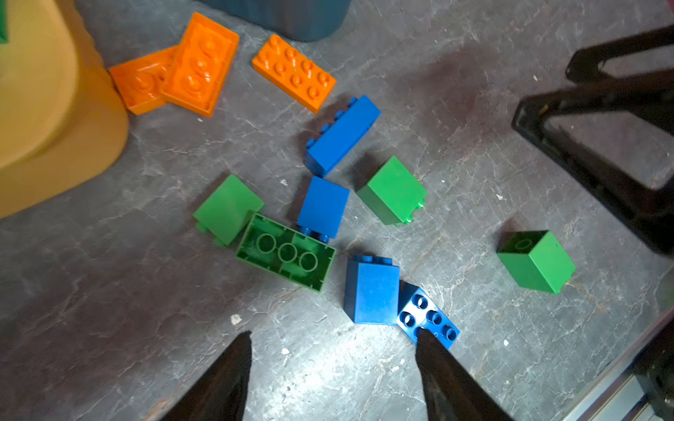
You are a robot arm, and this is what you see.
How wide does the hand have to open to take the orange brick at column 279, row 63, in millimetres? 34 millimetres
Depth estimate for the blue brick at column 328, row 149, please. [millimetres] 173 millimetres
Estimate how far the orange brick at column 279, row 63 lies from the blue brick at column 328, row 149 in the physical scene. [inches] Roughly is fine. 3 inches
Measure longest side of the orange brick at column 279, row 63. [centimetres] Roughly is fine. 6 centimetres
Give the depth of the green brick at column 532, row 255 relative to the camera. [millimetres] 195 millimetres
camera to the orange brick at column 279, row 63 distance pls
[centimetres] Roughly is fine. 19 centimetres
